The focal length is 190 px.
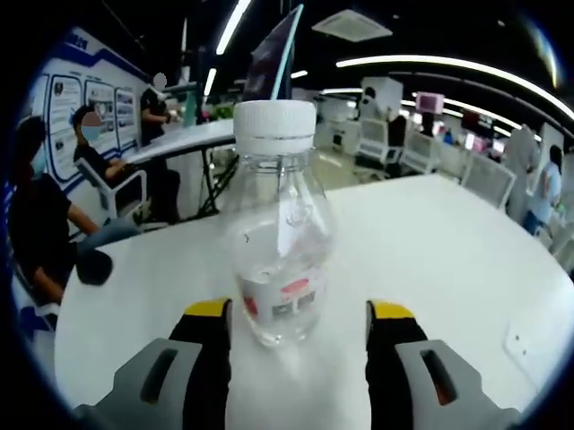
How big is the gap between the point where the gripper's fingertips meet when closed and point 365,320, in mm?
83

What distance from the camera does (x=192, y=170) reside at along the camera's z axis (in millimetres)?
1351

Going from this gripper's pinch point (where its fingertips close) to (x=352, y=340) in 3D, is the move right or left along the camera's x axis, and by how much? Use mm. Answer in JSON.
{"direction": "right", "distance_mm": 42}

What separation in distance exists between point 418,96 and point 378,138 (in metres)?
1.392

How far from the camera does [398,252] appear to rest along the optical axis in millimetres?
249

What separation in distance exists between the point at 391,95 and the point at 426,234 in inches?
212.97

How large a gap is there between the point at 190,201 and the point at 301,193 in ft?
5.431

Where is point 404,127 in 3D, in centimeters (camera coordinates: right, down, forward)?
(148.1, -125.5, 208.0)

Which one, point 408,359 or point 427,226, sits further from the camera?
point 427,226

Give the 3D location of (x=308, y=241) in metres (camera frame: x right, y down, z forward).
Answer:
(0.006, 0.009, 0.080)

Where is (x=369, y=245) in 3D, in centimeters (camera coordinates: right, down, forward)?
(10.9, 3.8, 26.3)

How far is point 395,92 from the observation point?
375.9cm

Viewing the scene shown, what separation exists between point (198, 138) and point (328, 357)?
321 mm

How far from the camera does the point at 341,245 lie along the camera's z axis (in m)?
0.265

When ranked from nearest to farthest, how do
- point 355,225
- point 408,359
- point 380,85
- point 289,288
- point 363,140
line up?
point 408,359
point 289,288
point 355,225
point 363,140
point 380,85

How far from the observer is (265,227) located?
0.238 ft

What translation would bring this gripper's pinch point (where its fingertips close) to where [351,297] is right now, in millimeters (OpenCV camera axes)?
(49, 30, 60)

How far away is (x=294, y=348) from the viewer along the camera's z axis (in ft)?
0.458

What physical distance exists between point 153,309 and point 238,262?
17.5 cm

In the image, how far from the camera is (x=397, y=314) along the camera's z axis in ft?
0.265

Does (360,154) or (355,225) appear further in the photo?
(360,154)

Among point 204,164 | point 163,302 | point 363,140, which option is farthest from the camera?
point 363,140

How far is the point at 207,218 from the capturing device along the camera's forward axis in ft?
1.035

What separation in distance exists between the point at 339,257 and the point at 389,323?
0.549ft

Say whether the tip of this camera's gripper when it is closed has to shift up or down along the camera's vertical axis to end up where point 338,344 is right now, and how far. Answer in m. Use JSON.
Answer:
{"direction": "down", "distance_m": 0.059}

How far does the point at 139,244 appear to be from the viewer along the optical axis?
0.242m

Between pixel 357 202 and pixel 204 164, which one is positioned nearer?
pixel 357 202
